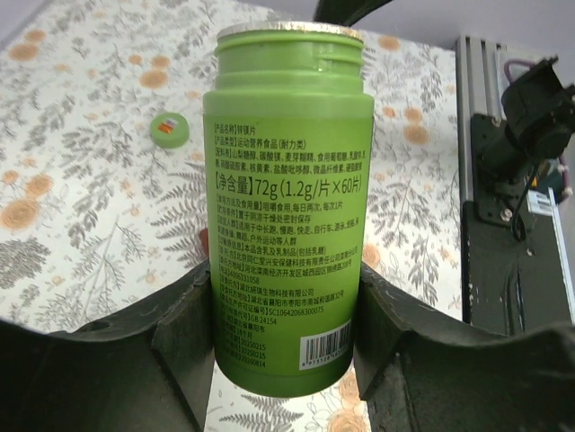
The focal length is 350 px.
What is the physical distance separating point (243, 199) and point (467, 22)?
0.739m

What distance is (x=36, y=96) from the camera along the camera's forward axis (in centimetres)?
48.8

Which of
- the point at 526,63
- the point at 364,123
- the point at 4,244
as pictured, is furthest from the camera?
the point at 526,63

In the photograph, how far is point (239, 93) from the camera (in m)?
0.083

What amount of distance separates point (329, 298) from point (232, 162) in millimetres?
46

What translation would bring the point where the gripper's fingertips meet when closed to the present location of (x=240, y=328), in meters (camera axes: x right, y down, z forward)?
(-0.012, 0.013, -0.047)

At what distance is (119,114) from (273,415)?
1.406 feet

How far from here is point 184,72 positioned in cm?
54.0

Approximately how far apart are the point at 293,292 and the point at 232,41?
6.6 centimetres

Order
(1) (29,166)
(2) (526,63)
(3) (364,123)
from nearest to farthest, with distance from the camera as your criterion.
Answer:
1. (3) (364,123)
2. (1) (29,166)
3. (2) (526,63)

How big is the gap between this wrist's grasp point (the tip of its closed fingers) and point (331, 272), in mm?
54

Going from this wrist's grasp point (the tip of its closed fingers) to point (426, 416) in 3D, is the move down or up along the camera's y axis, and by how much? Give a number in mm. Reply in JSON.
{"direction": "down", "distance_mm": 19}

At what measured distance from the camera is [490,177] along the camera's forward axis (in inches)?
18.99

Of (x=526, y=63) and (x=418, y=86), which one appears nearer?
(x=418, y=86)

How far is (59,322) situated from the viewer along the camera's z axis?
349 mm

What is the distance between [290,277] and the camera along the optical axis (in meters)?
0.094

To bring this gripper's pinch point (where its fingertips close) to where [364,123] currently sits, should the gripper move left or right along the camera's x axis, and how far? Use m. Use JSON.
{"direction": "right", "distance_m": 0.022}

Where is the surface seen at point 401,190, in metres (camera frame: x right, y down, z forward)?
(0.151, -0.039, 0.471)

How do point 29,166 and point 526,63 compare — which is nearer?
point 29,166

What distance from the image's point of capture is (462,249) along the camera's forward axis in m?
0.442

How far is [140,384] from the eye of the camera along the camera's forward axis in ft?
0.212

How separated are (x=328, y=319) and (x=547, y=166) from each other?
1.846 ft

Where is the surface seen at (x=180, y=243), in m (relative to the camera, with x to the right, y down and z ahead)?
(-0.125, 0.028, 0.403)

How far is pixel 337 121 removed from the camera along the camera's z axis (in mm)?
85

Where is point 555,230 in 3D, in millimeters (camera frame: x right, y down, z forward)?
(354, 15, 460)

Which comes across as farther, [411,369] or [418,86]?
[418,86]

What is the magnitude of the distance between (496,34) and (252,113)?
0.761 metres
